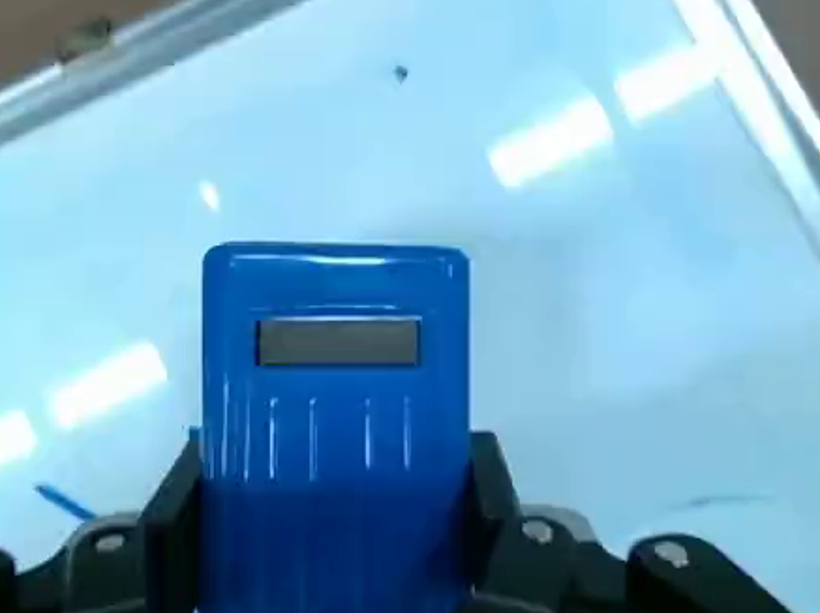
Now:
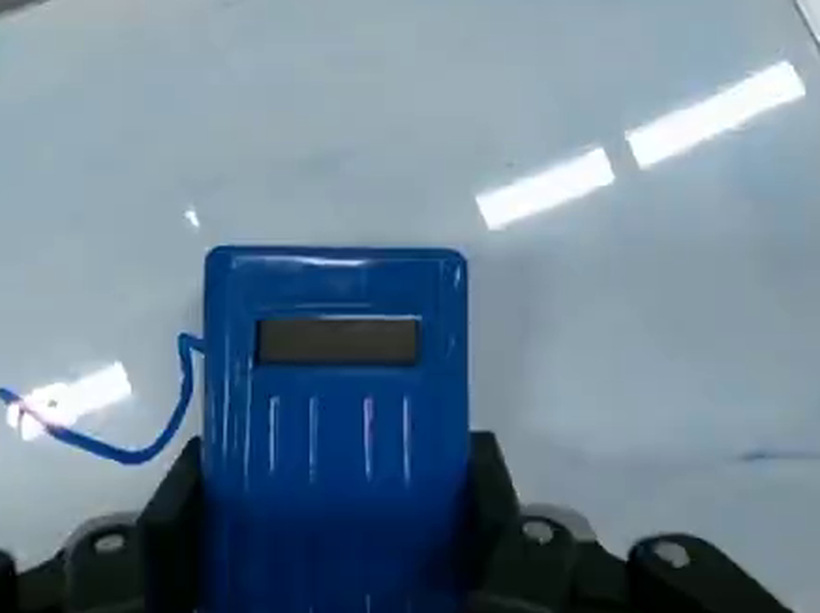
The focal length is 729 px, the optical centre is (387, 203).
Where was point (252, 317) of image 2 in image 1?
moved
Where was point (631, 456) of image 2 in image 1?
[591, 506]
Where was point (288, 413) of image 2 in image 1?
moved
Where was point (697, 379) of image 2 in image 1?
[646, 435]
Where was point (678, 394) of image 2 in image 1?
[630, 449]
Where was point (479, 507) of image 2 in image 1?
on the gripper
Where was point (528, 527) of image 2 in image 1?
on the gripper
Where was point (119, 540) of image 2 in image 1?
on the gripper
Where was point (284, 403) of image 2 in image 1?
moved
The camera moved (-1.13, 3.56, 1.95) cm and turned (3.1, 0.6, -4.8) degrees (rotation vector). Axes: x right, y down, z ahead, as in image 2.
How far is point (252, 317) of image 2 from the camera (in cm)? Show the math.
Same point in image 1: it moved, so can't triangulate
Depth by eye ≈ 13.1 cm
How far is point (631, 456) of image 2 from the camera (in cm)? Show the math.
Same point in image 1: (591, 506)
Lens distortion: small
Without the rotation = (591, 506) rotated by (-3.1, -0.6, 4.8) degrees = (560, 569)
Disparity in y = 569 − 456 = 113 px
Pixels from centre = 569 − 203 = 366 px
Depth = (focal length × move down − pixels from centre × move ahead) ÷ disparity = (729 × 3.56 − 366 × 1.95) ÷ 113 = (2595.24 − 713.7) ÷ 113 = 1881.54 ÷ 113 = 16.7 cm
